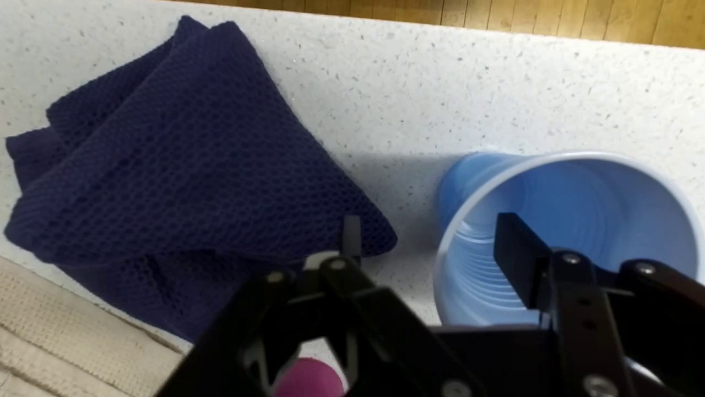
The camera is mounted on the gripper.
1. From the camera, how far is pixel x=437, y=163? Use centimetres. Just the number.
26.0
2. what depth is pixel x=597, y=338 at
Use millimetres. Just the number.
82
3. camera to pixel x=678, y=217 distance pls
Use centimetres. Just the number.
14.8
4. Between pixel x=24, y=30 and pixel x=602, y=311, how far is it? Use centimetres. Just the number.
33.2
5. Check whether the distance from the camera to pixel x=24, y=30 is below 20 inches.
yes
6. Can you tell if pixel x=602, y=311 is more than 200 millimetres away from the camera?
no
